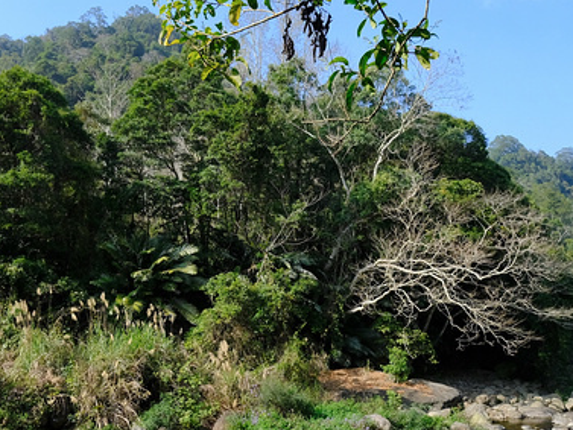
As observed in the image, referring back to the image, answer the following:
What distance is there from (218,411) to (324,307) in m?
5.37

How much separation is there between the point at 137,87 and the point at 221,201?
3.87 metres

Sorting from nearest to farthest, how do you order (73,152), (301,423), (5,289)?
(301,423) < (5,289) < (73,152)

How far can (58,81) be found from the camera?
41368 mm

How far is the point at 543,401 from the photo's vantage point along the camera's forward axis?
13159 millimetres

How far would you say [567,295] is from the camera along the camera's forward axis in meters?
15.8

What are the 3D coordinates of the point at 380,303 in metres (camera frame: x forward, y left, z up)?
(14.56, -2.20, -2.12)

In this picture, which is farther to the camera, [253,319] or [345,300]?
[345,300]

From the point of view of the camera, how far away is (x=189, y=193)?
1514 centimetres

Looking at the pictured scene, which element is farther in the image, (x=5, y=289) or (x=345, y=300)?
(x=345, y=300)

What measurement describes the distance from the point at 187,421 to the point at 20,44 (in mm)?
77606

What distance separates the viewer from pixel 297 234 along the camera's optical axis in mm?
15408

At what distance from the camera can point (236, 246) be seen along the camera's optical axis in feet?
52.2

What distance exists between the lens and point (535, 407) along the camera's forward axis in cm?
1230

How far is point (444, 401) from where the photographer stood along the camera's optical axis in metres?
11.9

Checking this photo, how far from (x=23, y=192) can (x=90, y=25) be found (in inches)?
2793

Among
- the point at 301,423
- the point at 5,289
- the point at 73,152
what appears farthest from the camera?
the point at 73,152

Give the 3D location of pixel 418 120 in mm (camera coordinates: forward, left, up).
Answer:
(16550, -3465, 2525)

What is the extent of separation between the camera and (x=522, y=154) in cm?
8243

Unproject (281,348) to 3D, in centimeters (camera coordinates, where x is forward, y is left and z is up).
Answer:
(1241, 13, -280)

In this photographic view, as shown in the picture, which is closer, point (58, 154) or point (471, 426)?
point (471, 426)

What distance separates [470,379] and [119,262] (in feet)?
31.9

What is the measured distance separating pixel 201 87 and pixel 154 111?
5.56 feet
